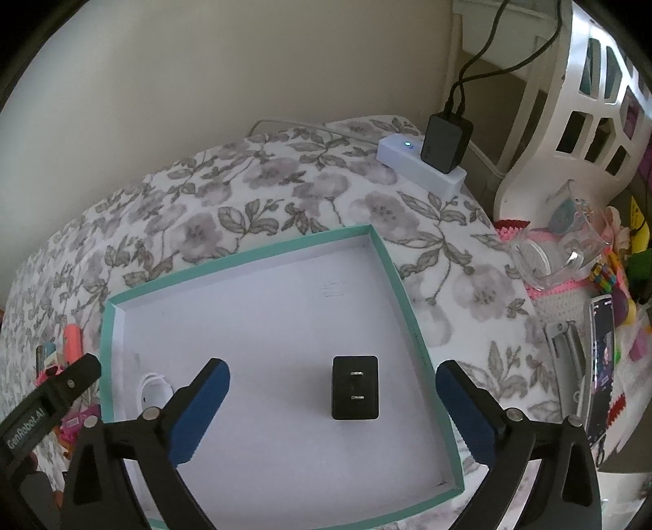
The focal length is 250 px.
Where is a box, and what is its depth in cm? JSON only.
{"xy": [391, 261], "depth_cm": 19.3}
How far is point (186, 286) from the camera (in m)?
0.22
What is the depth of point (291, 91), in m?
0.33
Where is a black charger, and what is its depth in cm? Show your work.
Pixel: (355, 387)
Edges: (331, 387), (378, 387)
Size in pixels = 378 - 331 = 47 px
Physical size: about 2.6 cm
Depth = focal length * physical size / size in pixels = 250 * 2.6 / 47 = 13.8 cm
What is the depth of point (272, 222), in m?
0.26
